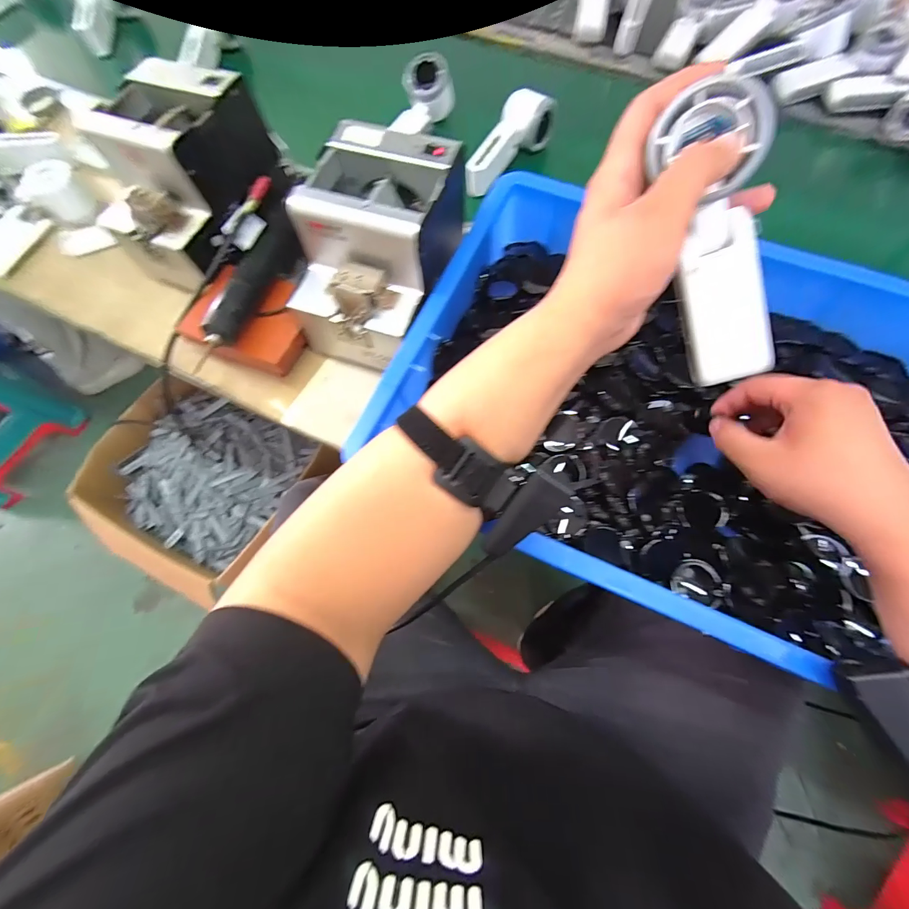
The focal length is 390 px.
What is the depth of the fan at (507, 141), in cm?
53.6
